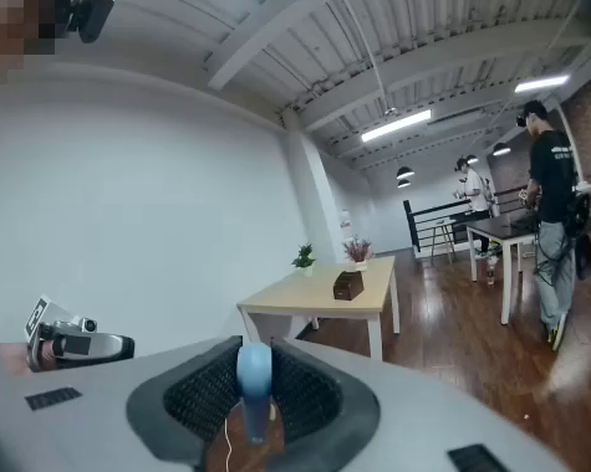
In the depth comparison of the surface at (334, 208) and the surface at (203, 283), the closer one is the surface at (203, 283).
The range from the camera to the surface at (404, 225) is 5.96 m.
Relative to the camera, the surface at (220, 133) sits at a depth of 1.55 m.
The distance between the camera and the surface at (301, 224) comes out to 2.44 m.
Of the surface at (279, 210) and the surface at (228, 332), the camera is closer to the surface at (228, 332).
